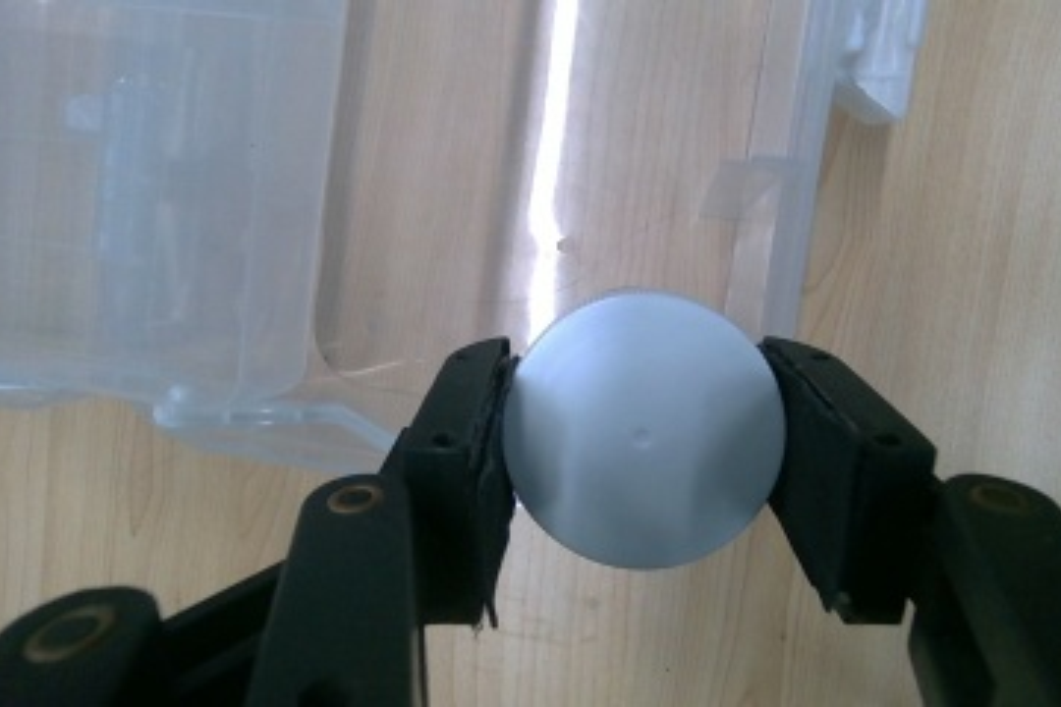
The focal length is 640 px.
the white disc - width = 3.8 cm
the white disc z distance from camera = 8.7 cm
